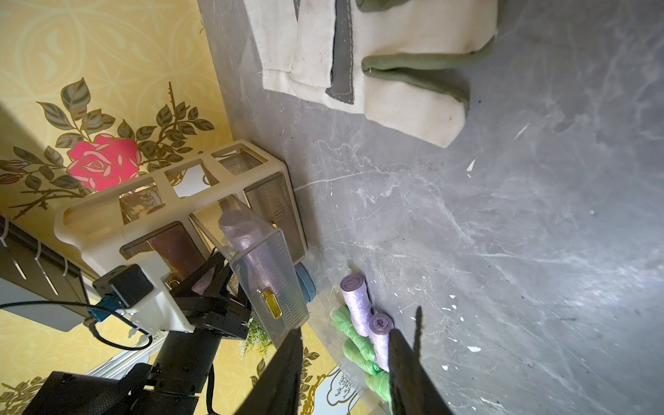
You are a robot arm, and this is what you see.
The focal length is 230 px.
I'm trying to figure out if the surface at (484, 15) or the surface at (409, 354) is closer to the camera. Which?
The surface at (409, 354)
Answer this for the image: the surface at (104, 38) closer to the camera than the surface at (356, 102)? Write 1 for yes and 0 for no.
0
For this image, determine the depth of the surface at (458, 366). Round it.
Around 27 cm
Estimate how far from the lens the surface at (123, 43) is. Round it.
Around 37 cm
What's the distance from my viewpoint to the surface at (276, 251)? Round it.
Around 28 cm
How far would I have to move to get from the surface at (458, 366) to the surface at (356, 102) in a straight line? Round it.
Around 29 cm
The surface at (276, 251) and the surface at (104, 38): distance? Round it.
Around 41 cm
